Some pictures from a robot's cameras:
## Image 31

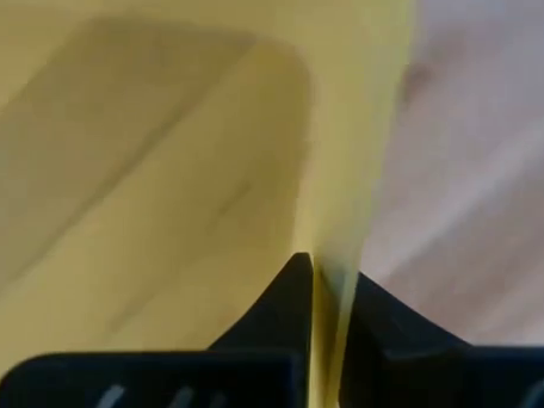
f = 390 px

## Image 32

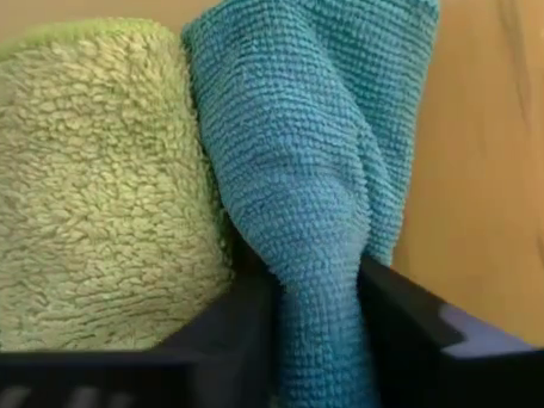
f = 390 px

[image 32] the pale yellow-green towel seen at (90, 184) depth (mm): 89
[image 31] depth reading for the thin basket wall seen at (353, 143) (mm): 133
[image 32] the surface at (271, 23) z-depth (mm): 87
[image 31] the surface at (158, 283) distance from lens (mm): 140
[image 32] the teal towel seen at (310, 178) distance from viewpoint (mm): 85
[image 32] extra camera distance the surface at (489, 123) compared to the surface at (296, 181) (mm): 23
